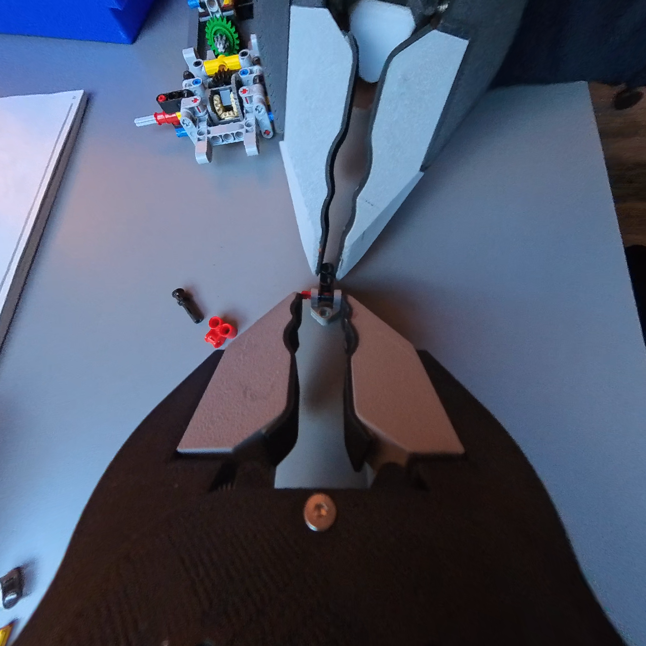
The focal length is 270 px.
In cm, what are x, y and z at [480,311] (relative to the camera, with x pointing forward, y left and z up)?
(14.6, -8.5, 0.6)

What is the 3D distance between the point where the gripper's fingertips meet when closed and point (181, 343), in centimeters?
8.9

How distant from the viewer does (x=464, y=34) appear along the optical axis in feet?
0.306

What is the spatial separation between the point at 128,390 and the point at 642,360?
0.270 metres

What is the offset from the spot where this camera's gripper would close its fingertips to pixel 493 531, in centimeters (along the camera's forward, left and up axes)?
(-10.1, -3.2, -5.4)

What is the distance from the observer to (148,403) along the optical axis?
154 mm

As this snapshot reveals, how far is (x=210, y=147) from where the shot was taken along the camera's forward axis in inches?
6.97

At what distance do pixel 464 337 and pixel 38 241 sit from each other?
28.8 centimetres

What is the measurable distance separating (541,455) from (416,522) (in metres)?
0.118

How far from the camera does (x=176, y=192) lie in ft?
0.620

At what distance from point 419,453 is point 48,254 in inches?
10.19

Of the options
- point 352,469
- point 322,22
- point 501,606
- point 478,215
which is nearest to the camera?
point 501,606

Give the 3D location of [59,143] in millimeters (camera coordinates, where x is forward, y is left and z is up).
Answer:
(206, 200, 137)

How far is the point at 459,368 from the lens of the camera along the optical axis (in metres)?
0.140

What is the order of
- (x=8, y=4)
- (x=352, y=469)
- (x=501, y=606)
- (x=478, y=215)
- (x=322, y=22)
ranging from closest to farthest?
1. (x=501, y=606)
2. (x=322, y=22)
3. (x=352, y=469)
4. (x=478, y=215)
5. (x=8, y=4)

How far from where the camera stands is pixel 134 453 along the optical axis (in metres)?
0.063

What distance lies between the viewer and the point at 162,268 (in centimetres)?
17.5

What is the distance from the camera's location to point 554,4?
0.148 meters

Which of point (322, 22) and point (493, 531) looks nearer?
point (493, 531)

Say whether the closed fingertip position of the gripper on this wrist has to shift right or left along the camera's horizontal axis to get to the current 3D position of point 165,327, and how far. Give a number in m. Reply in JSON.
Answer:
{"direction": "left", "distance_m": 0.095}

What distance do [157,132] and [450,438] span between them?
27.1cm

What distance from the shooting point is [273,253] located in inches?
6.66

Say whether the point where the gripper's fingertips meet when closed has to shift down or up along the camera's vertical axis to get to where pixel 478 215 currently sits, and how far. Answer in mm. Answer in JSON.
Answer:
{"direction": "up", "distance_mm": 48}

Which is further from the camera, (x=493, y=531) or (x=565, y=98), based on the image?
(x=565, y=98)

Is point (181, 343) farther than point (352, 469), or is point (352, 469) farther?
point (181, 343)

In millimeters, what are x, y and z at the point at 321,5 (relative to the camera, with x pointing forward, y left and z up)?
(94, 1, 111)

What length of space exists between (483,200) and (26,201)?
314 mm
